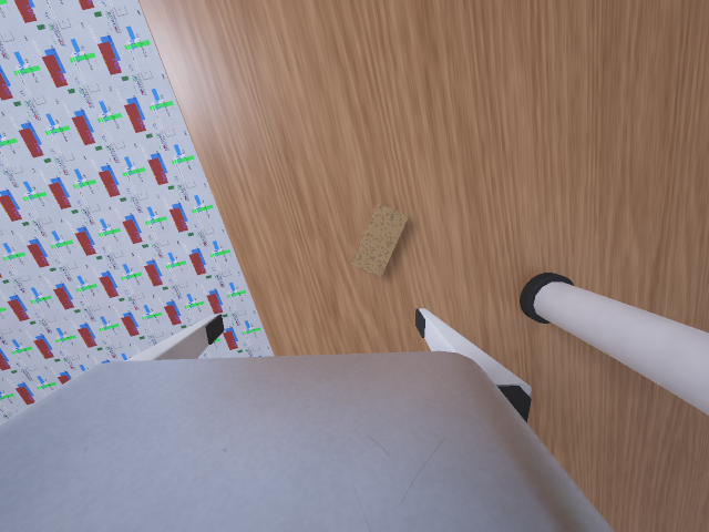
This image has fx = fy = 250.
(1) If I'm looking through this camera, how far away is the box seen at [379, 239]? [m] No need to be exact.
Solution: ~0.37 meters.
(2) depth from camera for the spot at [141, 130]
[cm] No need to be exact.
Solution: ~86 centimeters.
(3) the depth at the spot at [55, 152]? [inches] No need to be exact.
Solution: ~34 inches.
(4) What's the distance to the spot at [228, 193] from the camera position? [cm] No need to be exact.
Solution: ~36 centimeters.
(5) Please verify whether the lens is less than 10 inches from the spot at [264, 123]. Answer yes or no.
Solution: No.
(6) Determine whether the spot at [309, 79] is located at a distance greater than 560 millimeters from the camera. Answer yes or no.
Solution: No.
